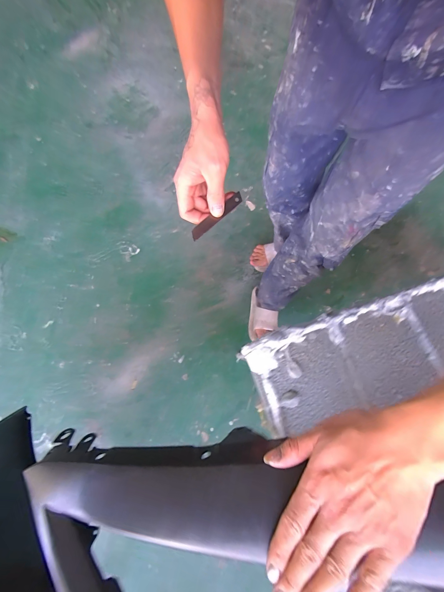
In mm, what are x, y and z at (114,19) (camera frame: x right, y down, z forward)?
(-641, -1642, 1459)

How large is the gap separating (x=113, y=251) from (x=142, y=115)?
0.794 metres

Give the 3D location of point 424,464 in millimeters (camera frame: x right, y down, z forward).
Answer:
(155, 129, 188)

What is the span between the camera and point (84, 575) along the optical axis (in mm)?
282

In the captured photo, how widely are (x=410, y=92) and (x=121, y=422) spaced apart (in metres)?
1.186

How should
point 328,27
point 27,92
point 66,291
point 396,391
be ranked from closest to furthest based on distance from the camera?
1. point 328,27
2. point 396,391
3. point 66,291
4. point 27,92

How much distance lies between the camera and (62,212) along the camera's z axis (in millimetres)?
1225

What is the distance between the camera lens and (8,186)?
1260 mm

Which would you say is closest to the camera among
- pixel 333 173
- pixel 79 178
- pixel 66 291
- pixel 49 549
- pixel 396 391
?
pixel 49 549

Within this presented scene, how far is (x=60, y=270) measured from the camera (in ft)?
3.782

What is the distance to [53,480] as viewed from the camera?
32.3 cm

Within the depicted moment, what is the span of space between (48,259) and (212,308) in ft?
2.718

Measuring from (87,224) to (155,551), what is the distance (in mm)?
1361

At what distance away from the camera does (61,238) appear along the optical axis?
119.1 cm

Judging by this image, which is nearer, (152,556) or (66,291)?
(152,556)

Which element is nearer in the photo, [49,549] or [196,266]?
[49,549]

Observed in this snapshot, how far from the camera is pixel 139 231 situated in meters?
1.186

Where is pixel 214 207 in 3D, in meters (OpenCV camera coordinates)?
(-0.011, -0.123, 0.340)

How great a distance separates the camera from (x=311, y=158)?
1.851ft

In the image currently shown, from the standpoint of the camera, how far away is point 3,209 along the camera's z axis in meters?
1.232

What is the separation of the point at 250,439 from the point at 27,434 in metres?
0.747

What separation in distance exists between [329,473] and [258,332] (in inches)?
27.65

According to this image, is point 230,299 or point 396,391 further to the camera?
point 230,299
